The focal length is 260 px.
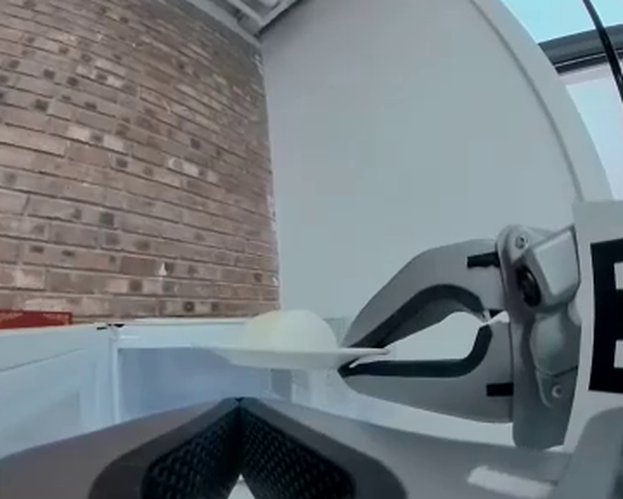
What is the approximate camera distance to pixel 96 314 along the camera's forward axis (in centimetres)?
47.2

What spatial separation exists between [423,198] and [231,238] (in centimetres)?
67.5

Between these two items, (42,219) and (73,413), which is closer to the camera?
(73,413)

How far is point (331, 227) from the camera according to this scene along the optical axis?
1030 millimetres

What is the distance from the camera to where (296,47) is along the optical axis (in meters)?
1.25

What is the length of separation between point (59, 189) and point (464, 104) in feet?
4.06

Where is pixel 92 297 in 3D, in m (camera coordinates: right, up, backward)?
(-0.516, -0.107, -0.475)

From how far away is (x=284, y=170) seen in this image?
3.852 ft

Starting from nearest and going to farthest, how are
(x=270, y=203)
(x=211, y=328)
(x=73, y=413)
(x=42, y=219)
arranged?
(x=73, y=413) → (x=211, y=328) → (x=42, y=219) → (x=270, y=203)

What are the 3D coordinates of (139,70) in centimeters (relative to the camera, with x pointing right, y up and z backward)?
(-54.9, 64.6, -68.9)

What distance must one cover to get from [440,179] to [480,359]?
0.86 m

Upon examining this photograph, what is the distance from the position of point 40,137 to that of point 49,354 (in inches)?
25.95

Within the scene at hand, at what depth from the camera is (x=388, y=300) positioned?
0.505 ft

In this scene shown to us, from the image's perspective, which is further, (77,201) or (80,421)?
(77,201)

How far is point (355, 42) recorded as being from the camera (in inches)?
42.17

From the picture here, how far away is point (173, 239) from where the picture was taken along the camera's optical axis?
0.71 meters

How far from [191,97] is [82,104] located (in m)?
0.43

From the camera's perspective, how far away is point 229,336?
326mm

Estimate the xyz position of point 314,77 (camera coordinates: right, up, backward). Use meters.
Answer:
(0.044, 0.823, -1.169)

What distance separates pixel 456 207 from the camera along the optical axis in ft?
2.71

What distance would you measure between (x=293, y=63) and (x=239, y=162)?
686 millimetres

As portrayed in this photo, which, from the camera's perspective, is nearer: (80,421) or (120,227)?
(80,421)

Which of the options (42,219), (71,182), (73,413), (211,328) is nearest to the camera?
(73,413)
